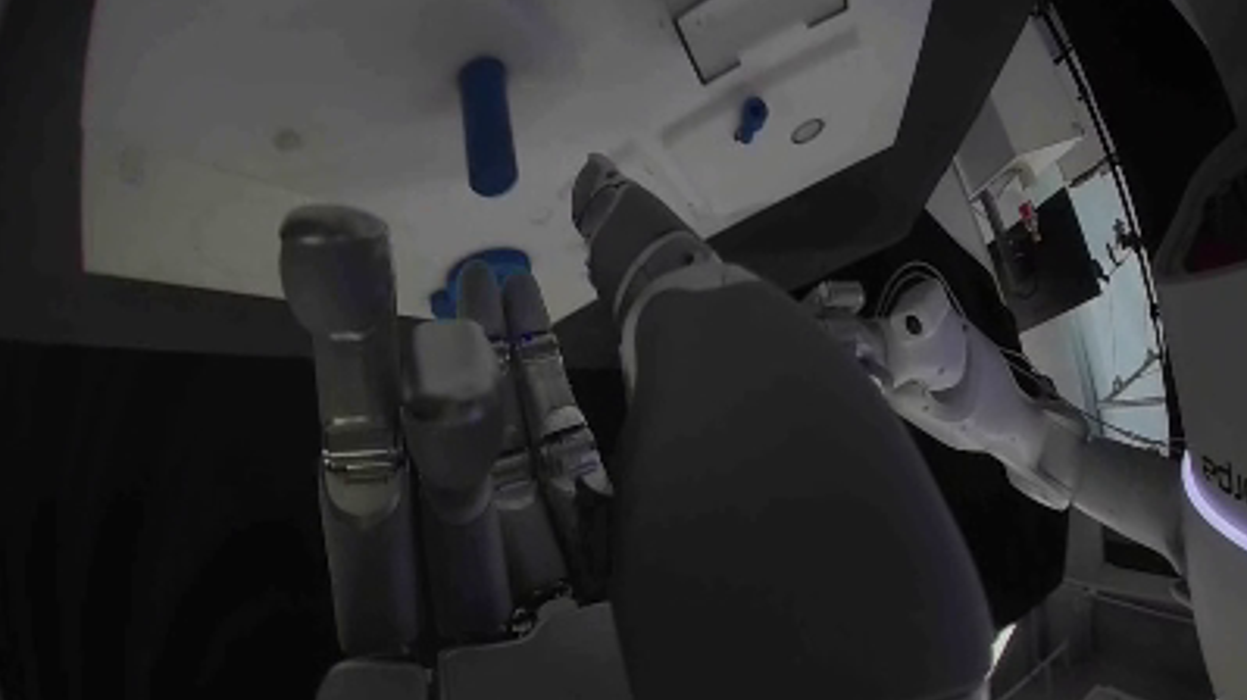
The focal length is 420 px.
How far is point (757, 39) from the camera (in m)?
0.146
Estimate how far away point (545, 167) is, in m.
0.207
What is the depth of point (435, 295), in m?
0.274
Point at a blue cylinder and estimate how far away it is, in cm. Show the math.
Position in the image: (482, 82)
Opposite edges: (478, 57), (495, 194)
Span in the image = √((495 - 478)² + (194 - 57)²) = 138 px
Real span ≈ 4.2 cm
Distance from the camera = focal length · real span / span in the image = 420 · 4.2 / 138 = 12.8 cm
